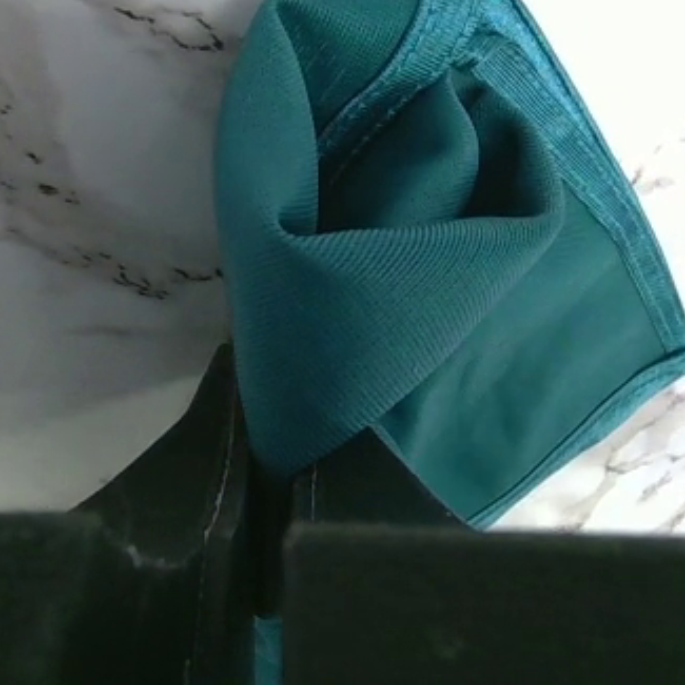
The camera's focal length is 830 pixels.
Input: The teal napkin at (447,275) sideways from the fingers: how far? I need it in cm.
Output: 2 cm to the right or so.
